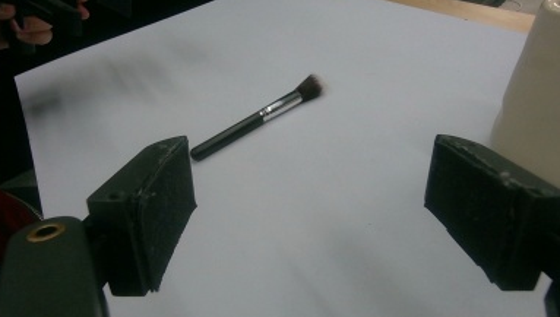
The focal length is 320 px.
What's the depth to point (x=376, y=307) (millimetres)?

around 170 mm

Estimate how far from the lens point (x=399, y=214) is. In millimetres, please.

around 210 mm

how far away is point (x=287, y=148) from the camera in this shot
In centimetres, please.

around 27.7 cm

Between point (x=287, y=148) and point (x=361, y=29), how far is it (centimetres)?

around 23.7 cm

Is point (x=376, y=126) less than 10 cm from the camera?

no

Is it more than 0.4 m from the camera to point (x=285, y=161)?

no

